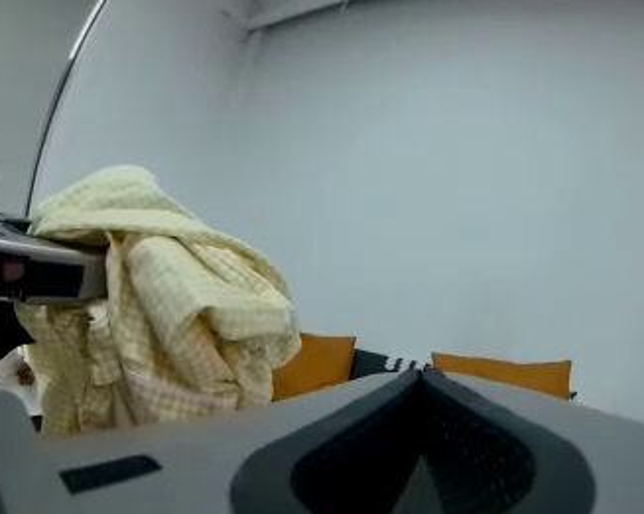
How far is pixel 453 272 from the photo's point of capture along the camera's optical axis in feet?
3.749

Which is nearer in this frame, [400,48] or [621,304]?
[621,304]

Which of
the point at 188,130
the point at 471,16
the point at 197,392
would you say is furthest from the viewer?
the point at 188,130

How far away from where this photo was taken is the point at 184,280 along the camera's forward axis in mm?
182

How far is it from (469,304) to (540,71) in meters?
1.110

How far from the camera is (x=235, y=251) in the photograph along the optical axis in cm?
22.1

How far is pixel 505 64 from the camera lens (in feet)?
3.311

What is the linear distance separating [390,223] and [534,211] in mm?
631

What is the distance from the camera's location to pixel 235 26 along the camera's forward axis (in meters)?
1.806

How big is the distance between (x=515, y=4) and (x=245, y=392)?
1.834 meters

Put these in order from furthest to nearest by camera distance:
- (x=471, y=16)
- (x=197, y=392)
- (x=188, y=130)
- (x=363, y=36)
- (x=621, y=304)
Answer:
(x=188, y=130) → (x=363, y=36) → (x=471, y=16) → (x=621, y=304) → (x=197, y=392)

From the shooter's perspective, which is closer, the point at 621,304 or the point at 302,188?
the point at 621,304

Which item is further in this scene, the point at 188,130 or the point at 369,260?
the point at 188,130

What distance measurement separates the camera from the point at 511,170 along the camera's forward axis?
100.9 cm

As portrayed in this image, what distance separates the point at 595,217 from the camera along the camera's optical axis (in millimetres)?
810

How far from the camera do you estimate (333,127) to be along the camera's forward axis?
59.48 inches

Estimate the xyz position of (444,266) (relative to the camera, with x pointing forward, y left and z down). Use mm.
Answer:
(1167, -498, 50)

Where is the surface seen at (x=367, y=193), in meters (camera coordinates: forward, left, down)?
(1.383, -0.204, -0.296)

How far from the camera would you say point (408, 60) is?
4.219 feet

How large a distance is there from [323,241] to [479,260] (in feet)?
2.477

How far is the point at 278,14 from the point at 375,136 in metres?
1.210

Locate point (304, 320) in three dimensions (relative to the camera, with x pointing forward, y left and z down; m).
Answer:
(1.556, 0.095, 0.316)

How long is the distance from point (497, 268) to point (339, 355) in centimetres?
72.8
